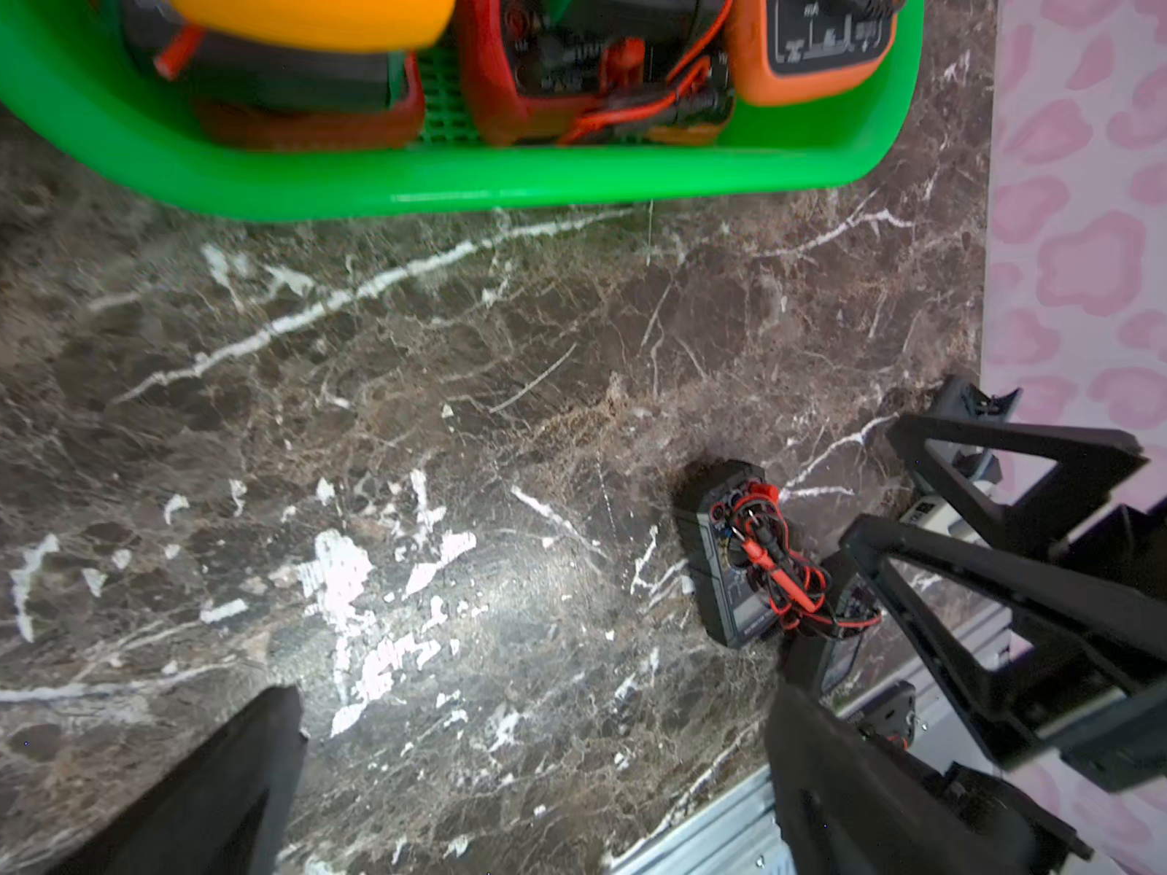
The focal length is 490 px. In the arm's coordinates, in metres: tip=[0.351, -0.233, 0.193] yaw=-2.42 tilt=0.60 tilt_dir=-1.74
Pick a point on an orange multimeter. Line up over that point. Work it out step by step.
Orange multimeter: at (805, 47)
Where the gripper would land: (370, 506)
Offset right in the image ≈ 0.170 m
Offset up in the image ≈ 0.195 m
Image right, in the arm's axes = (cos(yaw), sin(yaw)) = (cos(-2.42), sin(-2.42)) = (-0.751, -0.661)
Image up, in the arm's axes = (-sin(yaw), cos(yaw)) = (0.661, -0.751)
Move = offset right × image right + offset up × image up = 0.170 × (-0.751, -0.661) + 0.195 × (0.661, -0.751) = (0.001, -0.259) m
Target = tip + move = (0.351, -0.233) + (0.001, -0.259) = (0.352, -0.492) m
Distance to move = √(0.001² + (-0.259)²) = 0.259 m
Lined up before the move (within 0.02 m)? 0.259 ≥ 0.02, so no
